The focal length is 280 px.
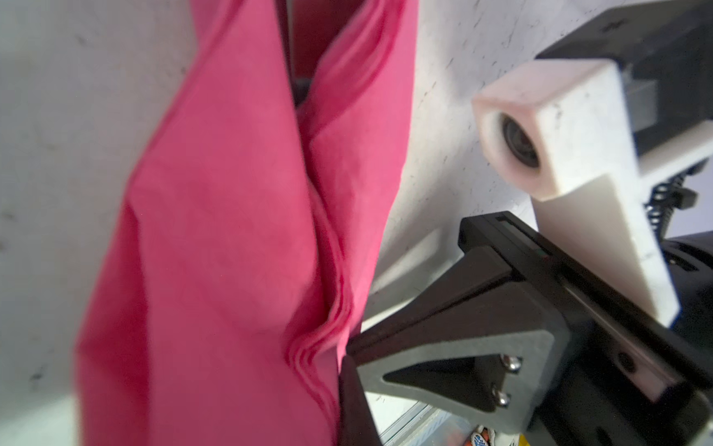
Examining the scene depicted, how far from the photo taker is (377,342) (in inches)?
4.70

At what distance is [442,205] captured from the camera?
0.15 m

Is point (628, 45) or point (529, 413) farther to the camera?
point (529, 413)

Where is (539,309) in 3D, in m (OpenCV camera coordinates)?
(0.064, 0.028, 0.103)

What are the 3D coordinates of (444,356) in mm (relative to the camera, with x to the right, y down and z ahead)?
(33, 48, 112)

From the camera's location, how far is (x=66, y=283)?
0.190 feet

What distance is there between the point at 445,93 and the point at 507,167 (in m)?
0.04

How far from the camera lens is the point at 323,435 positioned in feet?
0.21

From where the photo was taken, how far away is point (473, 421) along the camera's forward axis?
130 millimetres

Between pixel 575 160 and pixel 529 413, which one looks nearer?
pixel 575 160

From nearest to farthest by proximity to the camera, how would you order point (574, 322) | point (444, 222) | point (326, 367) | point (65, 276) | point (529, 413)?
point (65, 276), point (326, 367), point (574, 322), point (529, 413), point (444, 222)

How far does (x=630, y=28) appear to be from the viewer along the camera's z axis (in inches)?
2.70

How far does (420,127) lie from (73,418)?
0.452ft

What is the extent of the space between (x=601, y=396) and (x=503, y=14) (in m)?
0.13

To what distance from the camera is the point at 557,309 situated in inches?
4.09

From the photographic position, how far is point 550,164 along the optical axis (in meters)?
0.07

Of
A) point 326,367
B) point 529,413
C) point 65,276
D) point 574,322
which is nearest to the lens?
point 65,276

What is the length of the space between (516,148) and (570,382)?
0.09m

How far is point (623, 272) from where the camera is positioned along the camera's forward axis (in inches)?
3.81

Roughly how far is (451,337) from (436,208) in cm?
5.8

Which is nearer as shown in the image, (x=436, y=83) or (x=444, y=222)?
(x=436, y=83)

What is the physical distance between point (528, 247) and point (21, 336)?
169 mm

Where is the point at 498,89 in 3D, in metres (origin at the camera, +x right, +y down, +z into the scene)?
(0.041, -0.037, 0.084)
